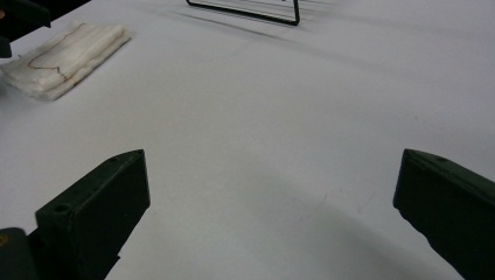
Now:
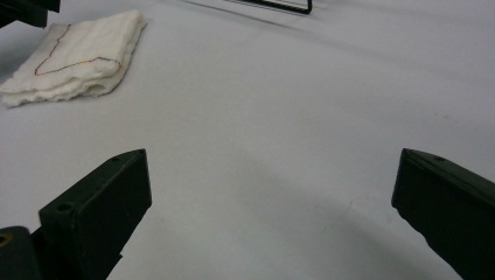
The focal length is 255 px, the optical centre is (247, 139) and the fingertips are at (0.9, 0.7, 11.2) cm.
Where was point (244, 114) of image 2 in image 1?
[236, 118]
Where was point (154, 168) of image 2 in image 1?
[150, 167]
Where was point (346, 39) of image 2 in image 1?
[330, 48]
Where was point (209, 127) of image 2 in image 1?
[202, 129]
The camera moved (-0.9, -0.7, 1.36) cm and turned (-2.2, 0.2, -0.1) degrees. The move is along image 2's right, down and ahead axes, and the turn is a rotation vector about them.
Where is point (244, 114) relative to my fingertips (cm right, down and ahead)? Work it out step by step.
Same point in image 1: (236, 118)
Lens distortion: small
Corrected for the turn = (236, 118) rotated by (2.2, -0.2, 0.1) degrees = (235, 108)
Parallax in x = 235 − 244 = -9 px, too small to triangulate
Depth by eye ≈ 18.8 cm
Right of the camera = (x − centre x) × depth ÷ focal length = (244 − 247) × 18.8 ÷ 255 = -0.2 cm
Down from the camera = (y − centre y) × depth ÷ focal length = (114 − 139) × 18.8 ÷ 255 = -1.8 cm
Offset = (right, down, depth) − fingertips = (-0.2, -1.8, 18.8) − (0.9, 0.7, 11.2) = (-1.1, -2.5, 7.6) cm
Between the fingers? no
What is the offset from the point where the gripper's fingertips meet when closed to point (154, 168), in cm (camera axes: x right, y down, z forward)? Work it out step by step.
Same point in image 1: (150, 167)
Lens distortion: small
Corrected for the turn = (150, 167) rotated by (2.2, -0.2, 0.1) degrees = (149, 157)
Parallax in y = 157 − 168 = -11 px
Pixels from centre = 157 − 139 = 18 px
Depth = (focal length × move down − pixels from centre × move ahead) ÷ parallax = (255 × (-0.7) − 18 × 1.36) ÷ (-11) = (-178.5 − 24.48) ÷ (-11) = -202.98 ÷ (-11) = 18.5 cm
Right of the camera = (x − centre x) × depth ÷ focal length = (154 − 247) × 18.5 ÷ 255 = -6.7 cm
Down from the camera = (y − centre y) × depth ÷ focal length = (168 − 139) × 18.5 ÷ 255 = 2.1 cm
Offset = (right, down, depth) − fingertips = (-6.7, 2.1, 18.5) − (0.9, 0.7, 11.2) = (-7.6, 1.4, 7.3) cm
Between the fingers? no
